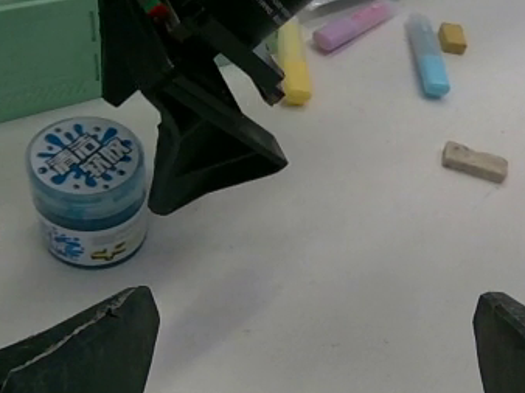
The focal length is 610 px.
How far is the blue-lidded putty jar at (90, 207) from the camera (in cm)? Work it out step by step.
Actual span ≈ 8.9 cm
Edges: (80, 119), (98, 267)
Span in pixels = √((98 - 80)² + (267 - 119)²) = 149 px
Depth = focal length · actual span / span in pixels = 610 · 8.9 / 149 = 36.4 cm
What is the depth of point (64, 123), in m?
0.355
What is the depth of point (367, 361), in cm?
38.5
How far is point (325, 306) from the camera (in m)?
0.403
